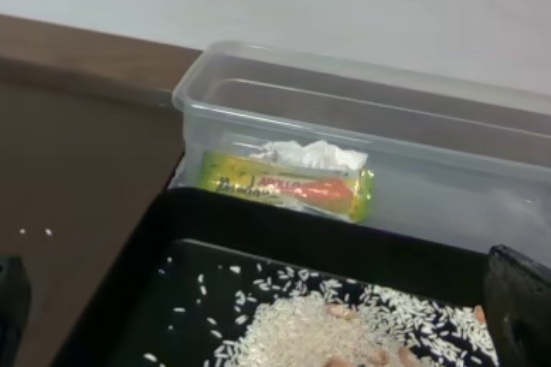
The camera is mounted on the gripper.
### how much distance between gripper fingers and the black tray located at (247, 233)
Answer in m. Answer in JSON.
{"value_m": 0.225}

